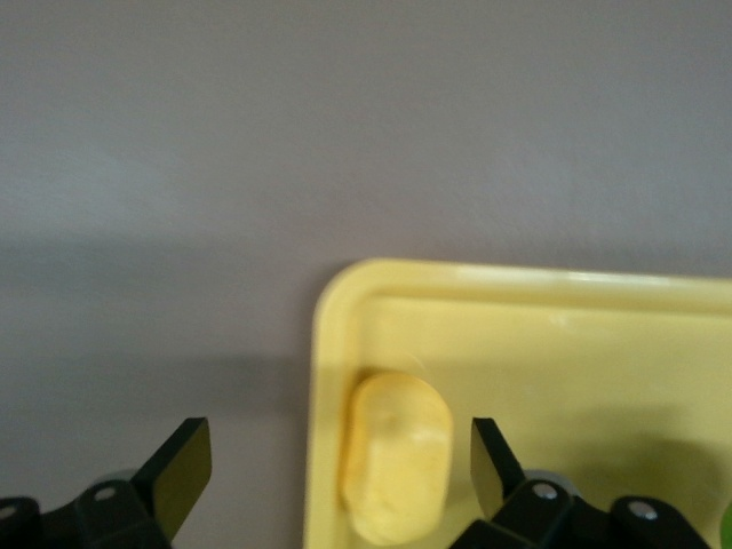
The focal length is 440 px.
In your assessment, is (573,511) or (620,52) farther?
(620,52)

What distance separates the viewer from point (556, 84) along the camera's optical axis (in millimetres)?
255

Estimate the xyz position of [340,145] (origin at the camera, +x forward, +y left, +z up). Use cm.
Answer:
(25.4, 1.7, 7.6)

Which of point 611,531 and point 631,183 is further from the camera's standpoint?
point 631,183

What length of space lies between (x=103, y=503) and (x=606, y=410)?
274 mm

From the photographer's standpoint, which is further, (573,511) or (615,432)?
(615,432)

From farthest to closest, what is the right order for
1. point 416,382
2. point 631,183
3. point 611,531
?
point 631,183
point 416,382
point 611,531

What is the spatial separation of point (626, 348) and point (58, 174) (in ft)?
1.156

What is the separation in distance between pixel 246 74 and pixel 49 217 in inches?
5.54

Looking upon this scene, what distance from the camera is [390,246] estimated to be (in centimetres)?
26.0

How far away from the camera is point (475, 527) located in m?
0.085

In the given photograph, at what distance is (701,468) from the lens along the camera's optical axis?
0.279m

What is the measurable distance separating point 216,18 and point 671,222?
291 millimetres

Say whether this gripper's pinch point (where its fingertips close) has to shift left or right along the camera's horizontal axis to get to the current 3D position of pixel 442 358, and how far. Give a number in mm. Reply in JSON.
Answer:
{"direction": "right", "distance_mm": 54}

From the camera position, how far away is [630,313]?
269 mm

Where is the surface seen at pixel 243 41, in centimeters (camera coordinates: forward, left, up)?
(24.7, 7.1, 13.3)

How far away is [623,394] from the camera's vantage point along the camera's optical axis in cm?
27.4

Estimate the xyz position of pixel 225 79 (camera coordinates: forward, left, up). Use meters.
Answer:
(0.249, 0.081, 0.113)

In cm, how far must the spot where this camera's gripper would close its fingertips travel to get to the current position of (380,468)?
7.4

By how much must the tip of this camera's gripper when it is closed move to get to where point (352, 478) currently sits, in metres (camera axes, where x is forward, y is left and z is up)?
(0.076, -0.001, -0.046)

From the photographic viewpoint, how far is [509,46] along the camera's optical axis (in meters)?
0.251

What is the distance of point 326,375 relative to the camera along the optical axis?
24.9 cm

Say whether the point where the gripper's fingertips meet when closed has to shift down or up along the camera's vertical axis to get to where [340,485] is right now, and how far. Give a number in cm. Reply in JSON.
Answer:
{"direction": "down", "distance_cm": 5.8}

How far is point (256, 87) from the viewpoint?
0.250 metres

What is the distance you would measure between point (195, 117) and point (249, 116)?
3.1 cm

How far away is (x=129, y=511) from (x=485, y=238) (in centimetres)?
21.8

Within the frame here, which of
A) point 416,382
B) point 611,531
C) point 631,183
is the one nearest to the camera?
point 611,531
